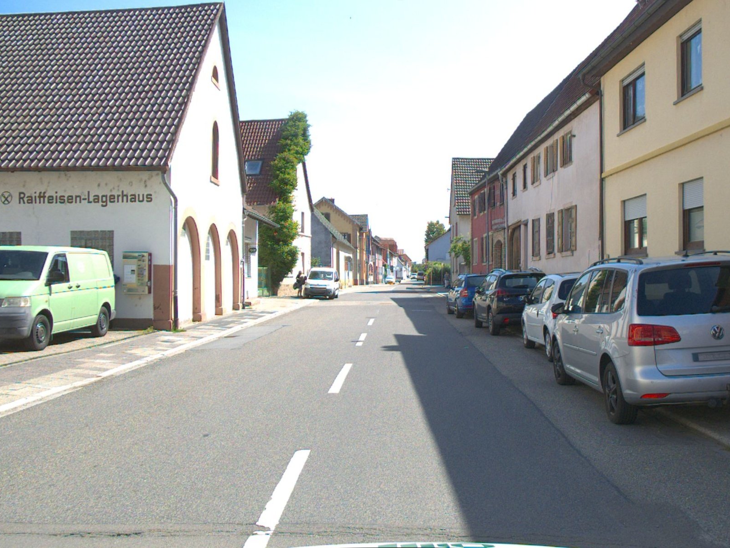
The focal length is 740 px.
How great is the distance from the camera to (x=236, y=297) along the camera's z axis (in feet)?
97.1

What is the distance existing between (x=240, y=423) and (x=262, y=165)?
131ft

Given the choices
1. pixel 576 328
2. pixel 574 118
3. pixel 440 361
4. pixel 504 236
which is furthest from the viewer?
pixel 504 236

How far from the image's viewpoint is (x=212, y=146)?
2410cm

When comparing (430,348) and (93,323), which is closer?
(430,348)

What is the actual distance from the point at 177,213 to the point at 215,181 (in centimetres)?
534

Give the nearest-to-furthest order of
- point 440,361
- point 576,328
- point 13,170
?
point 576,328 < point 440,361 < point 13,170

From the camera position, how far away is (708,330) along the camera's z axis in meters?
6.45

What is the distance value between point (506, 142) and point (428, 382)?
38767 mm

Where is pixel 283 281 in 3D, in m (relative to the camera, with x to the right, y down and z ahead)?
(-5.07, 0.46, 46.06)

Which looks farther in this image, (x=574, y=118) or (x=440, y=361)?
(x=574, y=118)

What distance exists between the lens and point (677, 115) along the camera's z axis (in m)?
15.3

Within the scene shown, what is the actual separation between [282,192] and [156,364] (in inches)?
1283

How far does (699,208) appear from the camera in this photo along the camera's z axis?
49.9 feet

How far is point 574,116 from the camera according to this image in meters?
23.1

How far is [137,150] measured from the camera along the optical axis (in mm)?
19136

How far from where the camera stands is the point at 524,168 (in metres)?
31.1

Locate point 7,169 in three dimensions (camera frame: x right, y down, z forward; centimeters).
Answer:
(-910, -253, 1918)

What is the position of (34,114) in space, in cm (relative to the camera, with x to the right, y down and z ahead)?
(-921, -424, 2099)

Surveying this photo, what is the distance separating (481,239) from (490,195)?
5.11m

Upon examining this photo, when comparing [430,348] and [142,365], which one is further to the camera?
[430,348]

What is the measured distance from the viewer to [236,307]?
29.6 metres

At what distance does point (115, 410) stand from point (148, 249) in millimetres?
11476
